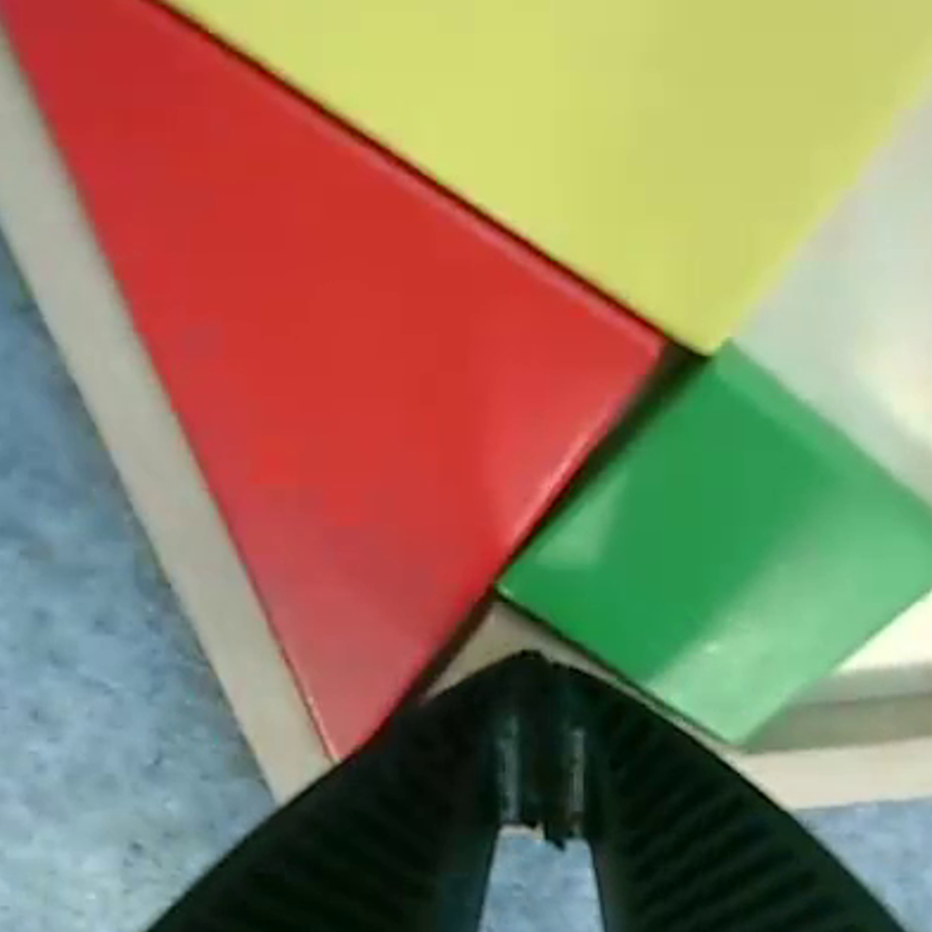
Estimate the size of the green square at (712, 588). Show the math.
Actual size: about 3.5 cm
Edges: (632, 680), (847, 437)
Size in the image = sqrt((847 - 632)^2 + (680 - 437)^2) = 324 px
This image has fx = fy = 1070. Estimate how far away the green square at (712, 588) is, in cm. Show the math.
Depth = focal length * actual size / size in the image = 1070 * 3.5 / 324 = 11.6 cm
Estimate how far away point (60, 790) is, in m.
0.147
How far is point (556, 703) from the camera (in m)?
0.113
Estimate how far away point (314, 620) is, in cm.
11.6
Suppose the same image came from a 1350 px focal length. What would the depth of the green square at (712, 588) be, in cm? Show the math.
Depth = focal length * actual size / size in the image = 1350 * 3.5 / 324 = 14.6 cm
